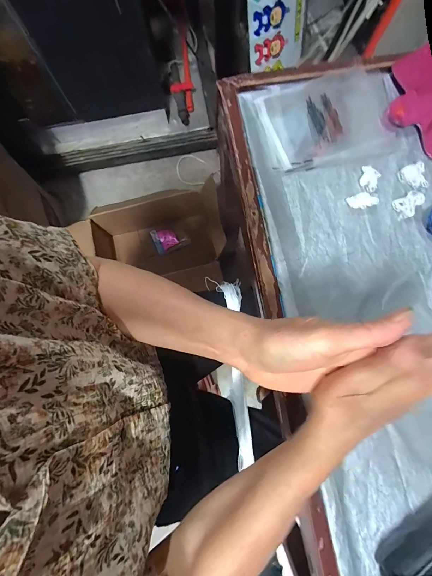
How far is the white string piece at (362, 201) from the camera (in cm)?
37.7
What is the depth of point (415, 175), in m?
0.376
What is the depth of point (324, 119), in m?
0.405
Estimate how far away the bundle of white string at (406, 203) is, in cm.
37.1
